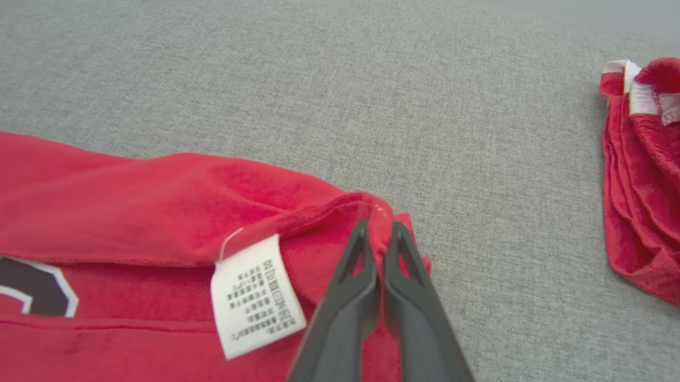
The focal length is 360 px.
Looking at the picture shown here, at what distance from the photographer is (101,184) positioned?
15.7 centimetres

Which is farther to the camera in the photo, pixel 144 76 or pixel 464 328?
pixel 144 76

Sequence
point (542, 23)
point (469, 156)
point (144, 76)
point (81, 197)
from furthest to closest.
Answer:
point (542, 23)
point (144, 76)
point (469, 156)
point (81, 197)

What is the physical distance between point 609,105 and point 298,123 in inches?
6.83

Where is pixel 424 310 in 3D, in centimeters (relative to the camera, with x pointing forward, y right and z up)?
(7.0, 1.7, -2.4)

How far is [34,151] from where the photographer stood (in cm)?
17.7

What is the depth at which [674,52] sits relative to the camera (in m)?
0.264

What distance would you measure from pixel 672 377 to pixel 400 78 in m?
0.193

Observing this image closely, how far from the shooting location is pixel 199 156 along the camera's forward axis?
15.3 centimetres

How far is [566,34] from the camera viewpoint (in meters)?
0.263

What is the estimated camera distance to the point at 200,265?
5.68 inches

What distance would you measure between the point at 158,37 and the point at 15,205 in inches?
5.65

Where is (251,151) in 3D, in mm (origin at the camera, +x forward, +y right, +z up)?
(190, -44, 20)

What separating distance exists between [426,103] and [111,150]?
0.554ft

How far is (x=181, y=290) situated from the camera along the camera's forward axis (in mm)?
142

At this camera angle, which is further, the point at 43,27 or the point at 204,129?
the point at 43,27

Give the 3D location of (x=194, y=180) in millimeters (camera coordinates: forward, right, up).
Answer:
(141, -54, 4)

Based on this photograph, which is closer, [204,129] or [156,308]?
[156,308]

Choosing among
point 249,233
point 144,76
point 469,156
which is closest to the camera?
point 249,233

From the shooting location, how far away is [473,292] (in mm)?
146

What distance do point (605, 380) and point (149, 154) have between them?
22.4 cm

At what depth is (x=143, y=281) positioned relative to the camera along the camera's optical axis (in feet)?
0.476

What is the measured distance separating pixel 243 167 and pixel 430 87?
0.130 m
